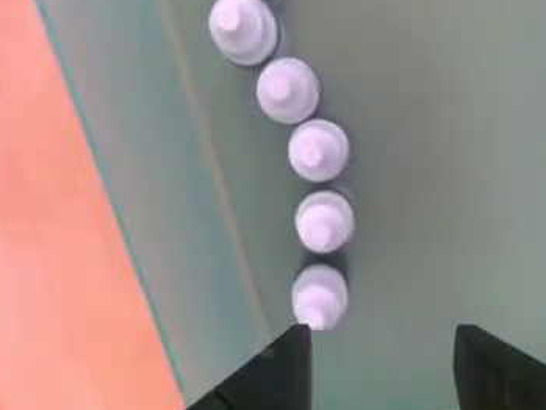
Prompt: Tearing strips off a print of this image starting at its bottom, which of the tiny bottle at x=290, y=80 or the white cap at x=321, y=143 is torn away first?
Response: The white cap

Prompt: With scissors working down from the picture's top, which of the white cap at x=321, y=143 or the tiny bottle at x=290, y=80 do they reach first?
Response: The tiny bottle

